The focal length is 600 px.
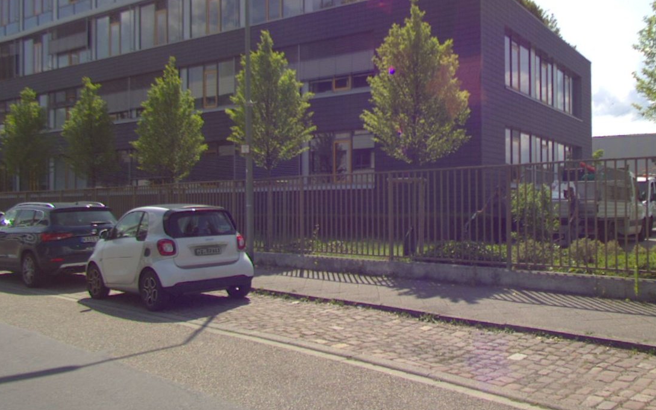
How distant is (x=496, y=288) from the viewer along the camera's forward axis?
9202mm

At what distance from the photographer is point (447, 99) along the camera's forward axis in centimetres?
1213

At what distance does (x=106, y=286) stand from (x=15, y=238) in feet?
11.4

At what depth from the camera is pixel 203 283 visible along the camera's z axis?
9328mm

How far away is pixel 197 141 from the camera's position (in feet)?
64.0

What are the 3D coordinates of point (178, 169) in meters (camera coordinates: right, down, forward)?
(-4.65, -1.10, 19.76)

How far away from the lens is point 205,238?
9.51 m

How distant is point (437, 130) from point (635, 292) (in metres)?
5.48

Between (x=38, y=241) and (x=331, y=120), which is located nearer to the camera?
(x=38, y=241)

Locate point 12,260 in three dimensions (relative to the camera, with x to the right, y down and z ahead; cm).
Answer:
(-618, 107, 1282)

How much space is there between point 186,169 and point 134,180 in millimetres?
15227

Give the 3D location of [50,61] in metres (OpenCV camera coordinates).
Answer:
(-16.77, -8.55, 39.11)

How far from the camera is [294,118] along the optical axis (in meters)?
16.4

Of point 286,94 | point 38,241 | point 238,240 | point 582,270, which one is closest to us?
point 582,270

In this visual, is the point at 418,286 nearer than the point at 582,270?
No

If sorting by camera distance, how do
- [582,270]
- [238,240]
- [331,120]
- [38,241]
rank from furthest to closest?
[331,120] → [38,241] → [238,240] → [582,270]

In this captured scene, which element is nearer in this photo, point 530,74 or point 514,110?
point 514,110

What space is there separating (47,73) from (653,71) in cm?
3767

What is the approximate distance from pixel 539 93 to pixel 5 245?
72.6ft

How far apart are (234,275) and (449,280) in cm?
349

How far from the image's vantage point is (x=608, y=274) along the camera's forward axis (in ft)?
29.0

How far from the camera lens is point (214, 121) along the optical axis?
29.6m

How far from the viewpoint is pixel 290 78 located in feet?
53.4
